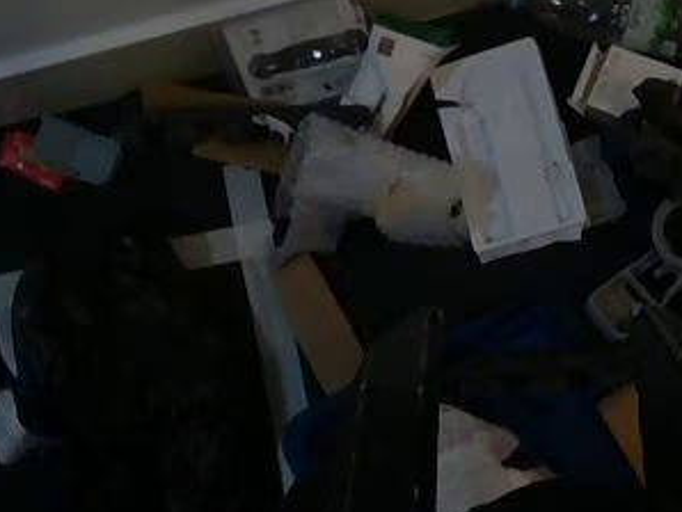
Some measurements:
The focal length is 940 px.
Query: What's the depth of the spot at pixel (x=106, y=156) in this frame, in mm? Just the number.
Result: 726
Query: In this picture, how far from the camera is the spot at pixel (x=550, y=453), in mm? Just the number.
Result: 617
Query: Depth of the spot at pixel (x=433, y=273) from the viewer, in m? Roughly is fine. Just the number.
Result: 0.67
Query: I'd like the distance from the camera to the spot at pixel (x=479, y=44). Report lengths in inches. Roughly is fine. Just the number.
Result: 27
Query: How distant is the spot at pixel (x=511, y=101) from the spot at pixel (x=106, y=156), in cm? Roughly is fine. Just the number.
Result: 31
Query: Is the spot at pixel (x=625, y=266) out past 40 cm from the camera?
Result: yes
